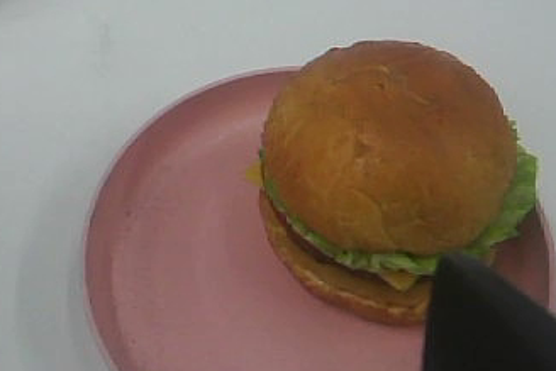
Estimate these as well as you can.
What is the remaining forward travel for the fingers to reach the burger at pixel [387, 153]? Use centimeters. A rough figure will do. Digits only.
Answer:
18
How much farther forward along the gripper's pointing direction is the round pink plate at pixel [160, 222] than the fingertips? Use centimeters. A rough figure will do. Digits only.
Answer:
26
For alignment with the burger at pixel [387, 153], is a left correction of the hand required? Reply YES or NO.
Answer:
NO
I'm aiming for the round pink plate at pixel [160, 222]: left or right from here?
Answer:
left
